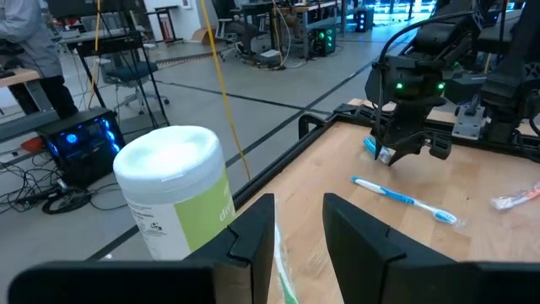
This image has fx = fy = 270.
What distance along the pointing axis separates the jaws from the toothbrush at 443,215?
About 27.5cm
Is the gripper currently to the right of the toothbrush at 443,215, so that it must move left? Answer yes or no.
No
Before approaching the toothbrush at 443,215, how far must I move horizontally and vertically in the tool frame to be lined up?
26.0cm to the right and 18.2cm down
